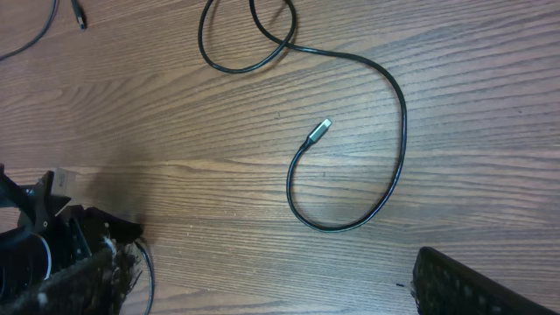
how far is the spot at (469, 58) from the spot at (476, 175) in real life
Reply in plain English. Looks like 11.3 centimeters.
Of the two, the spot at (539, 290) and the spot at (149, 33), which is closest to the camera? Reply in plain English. The spot at (539, 290) is nearer the lens.
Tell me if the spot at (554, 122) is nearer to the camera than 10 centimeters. Nope
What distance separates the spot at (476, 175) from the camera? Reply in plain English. Close to 26.8 centimeters.
